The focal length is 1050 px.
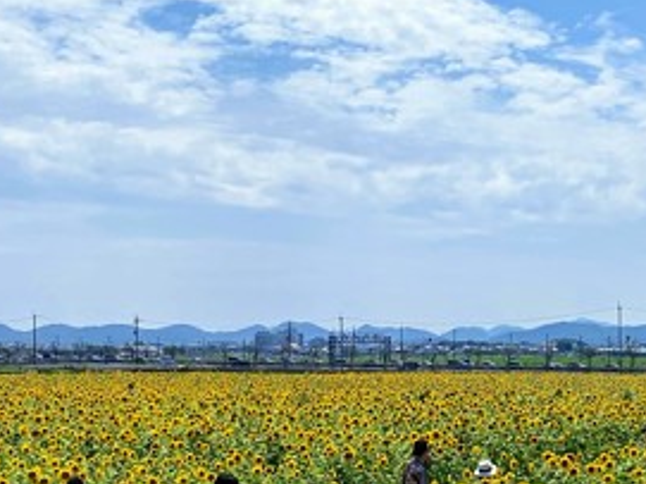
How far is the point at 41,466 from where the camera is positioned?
1289 centimetres

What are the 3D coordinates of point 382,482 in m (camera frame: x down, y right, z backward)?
(3.35, 0.81, -14.40)

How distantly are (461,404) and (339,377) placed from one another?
1705cm

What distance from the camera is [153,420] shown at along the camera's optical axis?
19354mm

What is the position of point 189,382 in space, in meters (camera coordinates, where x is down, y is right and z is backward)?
(4.56, -4.23, -34.35)

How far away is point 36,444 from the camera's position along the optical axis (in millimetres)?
16252

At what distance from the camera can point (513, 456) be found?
691 inches

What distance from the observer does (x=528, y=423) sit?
20.1 meters

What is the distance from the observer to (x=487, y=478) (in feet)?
41.0

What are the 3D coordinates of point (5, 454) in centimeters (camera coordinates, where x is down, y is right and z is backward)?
(287, -419, -1456)

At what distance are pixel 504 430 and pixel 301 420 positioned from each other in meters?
3.82

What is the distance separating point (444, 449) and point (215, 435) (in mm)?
3806

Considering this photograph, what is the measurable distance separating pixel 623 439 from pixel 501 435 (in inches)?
119

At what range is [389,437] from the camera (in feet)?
56.9

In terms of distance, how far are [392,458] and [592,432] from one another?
5.99m

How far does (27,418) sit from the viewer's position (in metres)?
19.8

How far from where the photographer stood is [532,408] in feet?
72.6

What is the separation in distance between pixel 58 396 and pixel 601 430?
12330mm
